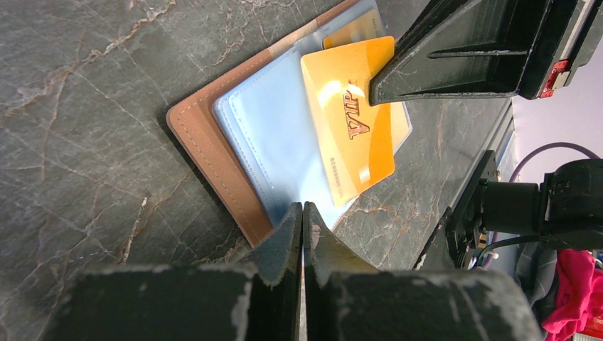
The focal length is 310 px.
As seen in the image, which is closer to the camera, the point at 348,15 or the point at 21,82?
the point at 21,82

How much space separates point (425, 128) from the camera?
0.930 ft

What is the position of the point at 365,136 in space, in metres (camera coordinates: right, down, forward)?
(0.034, -0.021, 0.179)

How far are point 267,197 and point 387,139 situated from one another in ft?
0.300

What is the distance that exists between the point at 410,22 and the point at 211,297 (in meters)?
0.283

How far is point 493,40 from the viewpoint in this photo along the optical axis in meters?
0.164

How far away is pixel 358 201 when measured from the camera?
0.669ft

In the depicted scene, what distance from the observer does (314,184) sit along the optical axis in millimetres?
161

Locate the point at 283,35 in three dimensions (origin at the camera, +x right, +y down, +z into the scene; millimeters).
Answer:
(-11, -67, 152)

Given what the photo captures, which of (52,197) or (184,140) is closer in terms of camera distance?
(52,197)

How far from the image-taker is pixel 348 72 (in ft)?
0.526

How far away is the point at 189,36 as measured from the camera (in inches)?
4.61

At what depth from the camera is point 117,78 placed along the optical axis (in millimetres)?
100

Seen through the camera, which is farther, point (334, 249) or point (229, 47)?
point (229, 47)

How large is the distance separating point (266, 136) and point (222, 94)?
1.00 inches

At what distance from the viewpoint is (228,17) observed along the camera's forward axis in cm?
12.9

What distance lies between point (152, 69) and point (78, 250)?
0.064 metres

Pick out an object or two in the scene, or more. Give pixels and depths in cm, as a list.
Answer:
- orange-yellow VIP card (352, 134): 17.3 cm
